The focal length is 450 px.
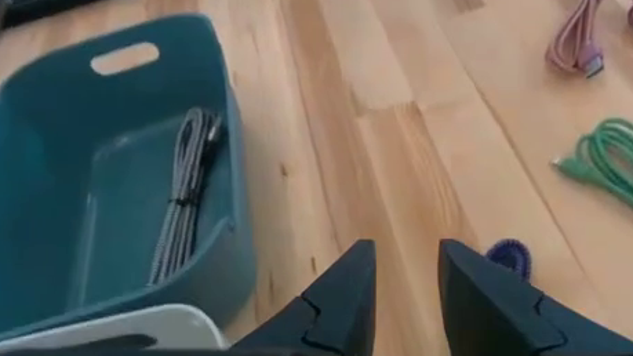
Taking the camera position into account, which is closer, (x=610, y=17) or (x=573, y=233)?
(x=573, y=233)

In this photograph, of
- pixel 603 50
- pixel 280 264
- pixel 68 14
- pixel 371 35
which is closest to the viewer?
pixel 280 264

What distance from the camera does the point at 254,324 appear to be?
25.4cm

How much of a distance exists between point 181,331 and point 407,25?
0.297 m

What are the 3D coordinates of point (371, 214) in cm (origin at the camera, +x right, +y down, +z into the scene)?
(3.5, 2.3, 27.5)

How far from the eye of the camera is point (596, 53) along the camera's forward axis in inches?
11.18

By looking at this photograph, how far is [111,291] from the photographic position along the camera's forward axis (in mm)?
290

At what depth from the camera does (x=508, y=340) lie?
63mm

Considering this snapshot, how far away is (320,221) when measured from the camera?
11.11 inches

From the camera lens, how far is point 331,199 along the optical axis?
0.951ft

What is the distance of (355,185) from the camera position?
291 mm

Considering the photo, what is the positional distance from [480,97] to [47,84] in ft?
0.982

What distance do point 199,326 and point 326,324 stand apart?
12.8 centimetres

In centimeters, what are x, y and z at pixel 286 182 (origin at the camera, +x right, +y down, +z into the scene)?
(-2.0, 0.3, 30.8)

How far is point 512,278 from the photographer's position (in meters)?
0.079

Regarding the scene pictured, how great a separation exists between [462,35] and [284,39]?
0.156 meters

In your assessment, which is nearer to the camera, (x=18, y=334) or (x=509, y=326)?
(x=509, y=326)

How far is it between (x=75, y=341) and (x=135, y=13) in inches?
16.08

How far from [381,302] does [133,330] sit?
121 millimetres

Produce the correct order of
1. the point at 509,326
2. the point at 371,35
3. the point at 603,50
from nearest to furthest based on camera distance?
the point at 509,326 < the point at 603,50 < the point at 371,35

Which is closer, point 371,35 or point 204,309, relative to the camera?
point 204,309

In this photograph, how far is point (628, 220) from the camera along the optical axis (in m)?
0.225

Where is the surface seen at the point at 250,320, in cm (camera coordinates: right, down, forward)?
(-3.7, 8.1, 25.7)
